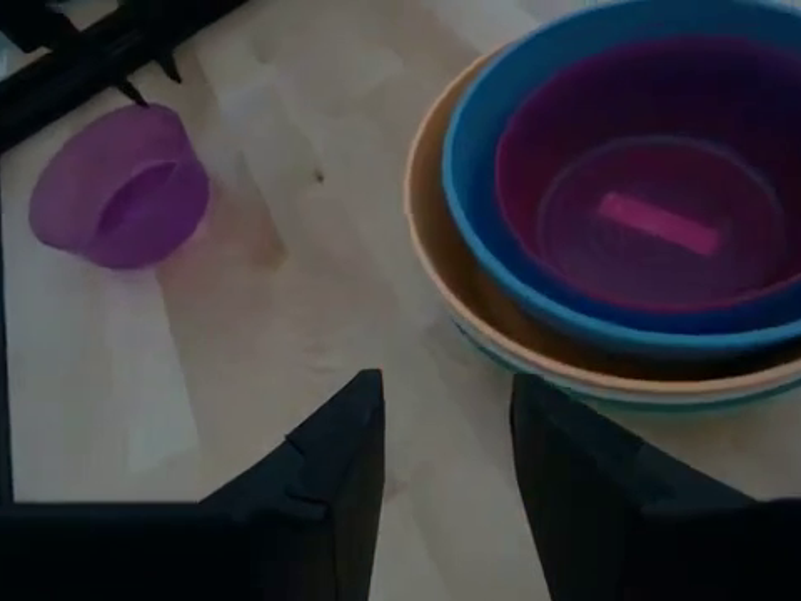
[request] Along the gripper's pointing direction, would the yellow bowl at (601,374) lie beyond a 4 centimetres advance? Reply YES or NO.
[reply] YES
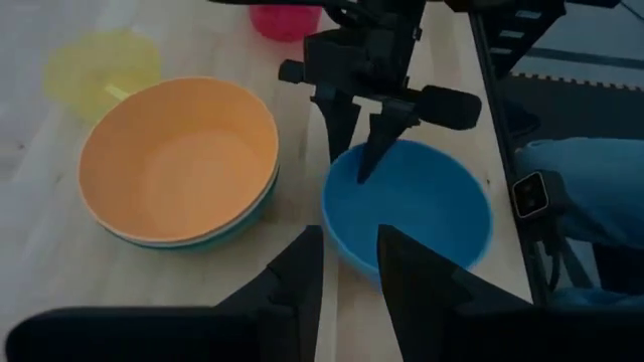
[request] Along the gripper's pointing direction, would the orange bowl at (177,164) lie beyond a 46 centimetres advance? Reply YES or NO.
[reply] NO
